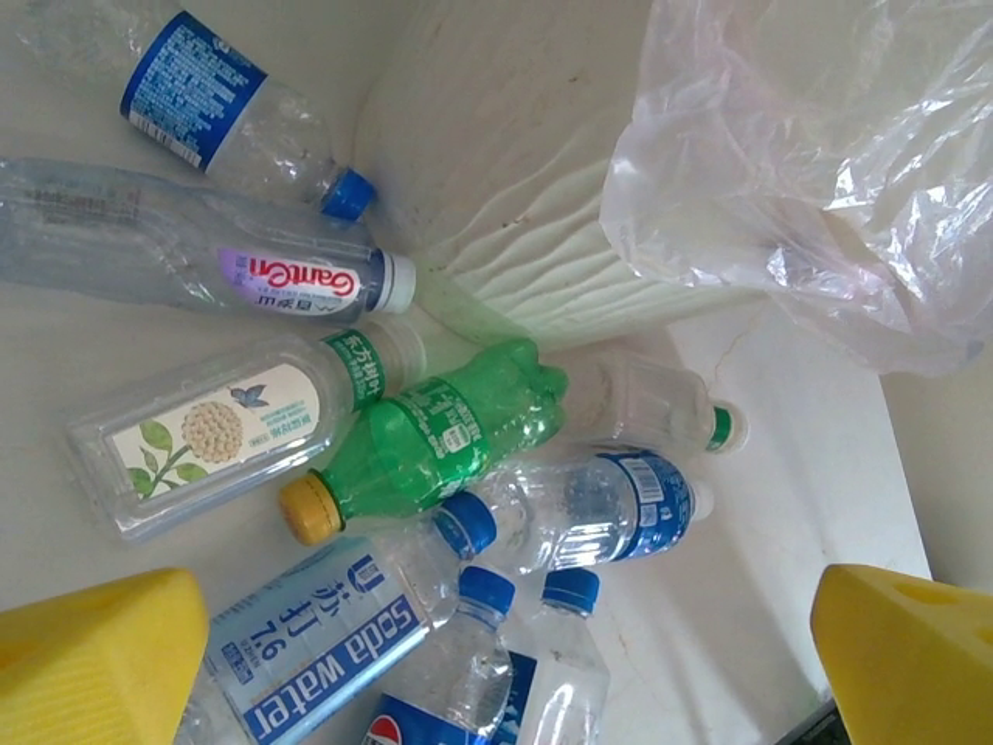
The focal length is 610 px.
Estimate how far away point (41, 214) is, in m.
0.229
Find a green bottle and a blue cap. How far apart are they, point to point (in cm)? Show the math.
Green bottle: pixel (422, 443), depth ≈ 28.2 cm
Blue cap: pixel (570, 589), depth ≈ 33.5 cm
Gap across the image ≈ 11.4 cm
Depth gap = 33.5 - 28.2 = 5.3 cm
Straight-line distance = √(gap across the image² + depth gap²) = √(11.4² + 5.3²) = 12.6 cm
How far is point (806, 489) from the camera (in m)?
0.537
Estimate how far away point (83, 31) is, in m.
0.252
